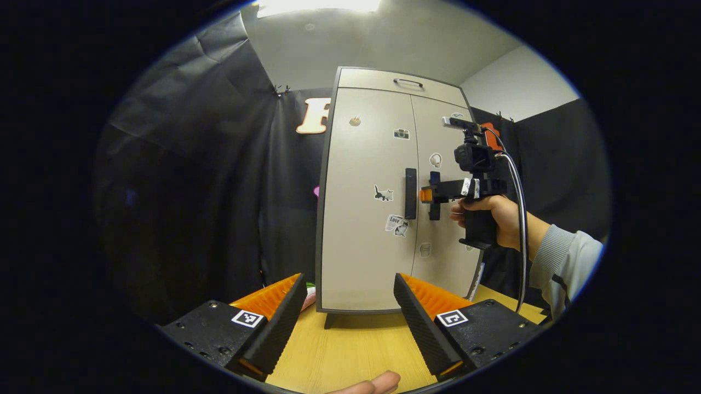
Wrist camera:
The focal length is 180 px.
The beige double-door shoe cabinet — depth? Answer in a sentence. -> It's roughly 43 cm from the lens.
